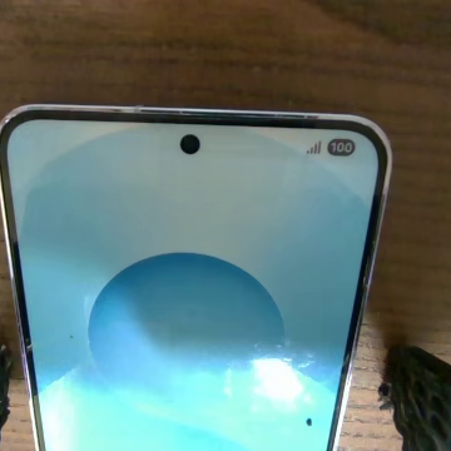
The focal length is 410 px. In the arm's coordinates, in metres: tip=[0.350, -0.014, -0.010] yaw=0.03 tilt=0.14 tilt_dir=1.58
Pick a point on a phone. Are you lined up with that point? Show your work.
Phone: pixel (192, 214)
Going straight down, the gripper lands at: (193, 370)
Gap right in the image ≈ 0.000 m
Gap up in the image ≈ 0.038 m
Image right, in the arm's axes = (cos(yaw), sin(yaw)) = (cos(0.03), sin(0.03)) = (1.000, 0.030)
Image up, in the arm's axes = (-sin(yaw), cos(yaw)) = (-0.030, 1.000)
Move = gap right × image right + gap up × image up = 0.000 × (1.000, 0.030) + 0.038 × (-0.030, 1.000) = (-0.001, 0.038) m
Goal = tip + move = (0.350, -0.014) + (-0.001, 0.038) = (0.349, 0.024) m
Distance to move = √((-0.001)² + 0.038²) = 0.038 m
Lined up (within 0.02 m)? 0.038 ≥ 0.02, so no
